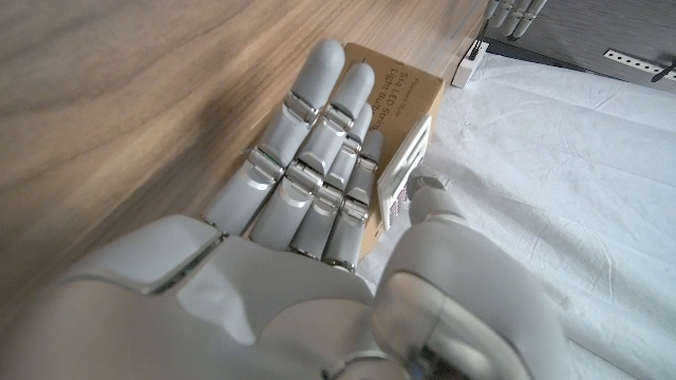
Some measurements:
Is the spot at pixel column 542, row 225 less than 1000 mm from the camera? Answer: yep
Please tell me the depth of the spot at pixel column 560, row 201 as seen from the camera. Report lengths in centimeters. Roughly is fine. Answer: approx. 60 cm
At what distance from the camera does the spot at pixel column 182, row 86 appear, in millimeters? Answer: approx. 108 mm
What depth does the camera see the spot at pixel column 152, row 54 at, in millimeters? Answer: approx. 93 mm
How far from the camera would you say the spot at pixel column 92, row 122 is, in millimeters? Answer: approx. 88 mm
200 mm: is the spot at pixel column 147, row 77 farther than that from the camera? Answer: nope
